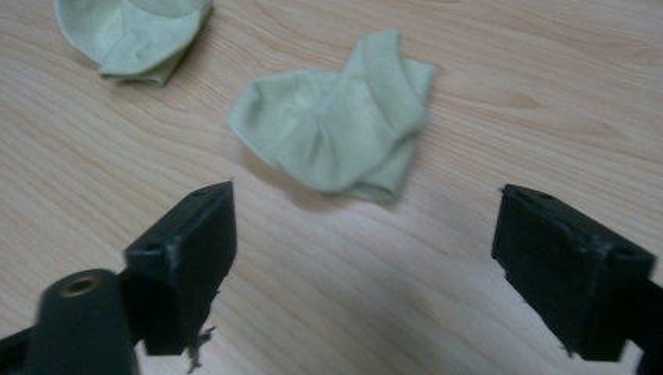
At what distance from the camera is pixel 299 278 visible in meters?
0.14

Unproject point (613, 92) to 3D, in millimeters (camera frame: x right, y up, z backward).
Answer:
(145, 48, -172)

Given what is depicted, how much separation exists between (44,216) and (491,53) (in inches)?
9.76

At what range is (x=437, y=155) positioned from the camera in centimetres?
16.2

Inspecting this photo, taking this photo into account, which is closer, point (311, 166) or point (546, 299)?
point (546, 299)

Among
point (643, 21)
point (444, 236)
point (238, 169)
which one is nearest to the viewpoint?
point (444, 236)

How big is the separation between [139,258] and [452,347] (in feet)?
0.36

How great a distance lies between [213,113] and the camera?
18.6 cm

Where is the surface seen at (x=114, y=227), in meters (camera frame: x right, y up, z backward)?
(-0.100, -0.019, -0.156)

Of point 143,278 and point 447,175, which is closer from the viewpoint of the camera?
point 143,278

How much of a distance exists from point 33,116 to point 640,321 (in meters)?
0.27

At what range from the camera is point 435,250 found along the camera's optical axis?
0.14 m

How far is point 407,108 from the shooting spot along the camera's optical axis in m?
0.16

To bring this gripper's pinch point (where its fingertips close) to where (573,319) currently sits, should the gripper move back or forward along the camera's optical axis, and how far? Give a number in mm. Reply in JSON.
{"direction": "back", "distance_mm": 43}

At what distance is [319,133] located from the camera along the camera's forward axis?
169 mm

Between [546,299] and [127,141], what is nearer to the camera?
[546,299]

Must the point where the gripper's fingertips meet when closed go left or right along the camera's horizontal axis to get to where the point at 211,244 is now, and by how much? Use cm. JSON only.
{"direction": "left", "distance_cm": 3.7}

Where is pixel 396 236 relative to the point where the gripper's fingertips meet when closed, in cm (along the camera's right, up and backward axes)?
(1.9, -1.4, -3.2)

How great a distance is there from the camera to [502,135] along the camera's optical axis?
0.17 metres

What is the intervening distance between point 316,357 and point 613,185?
146 mm

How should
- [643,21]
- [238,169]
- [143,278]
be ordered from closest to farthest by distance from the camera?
[143,278] < [238,169] < [643,21]

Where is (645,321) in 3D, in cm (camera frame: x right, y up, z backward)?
(5.8, -2.5, -6.3)

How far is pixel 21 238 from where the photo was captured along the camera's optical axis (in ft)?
0.52

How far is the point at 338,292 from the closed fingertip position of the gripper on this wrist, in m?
0.04

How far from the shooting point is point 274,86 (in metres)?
0.19

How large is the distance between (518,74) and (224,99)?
0.16 metres

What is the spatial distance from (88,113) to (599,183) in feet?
0.87
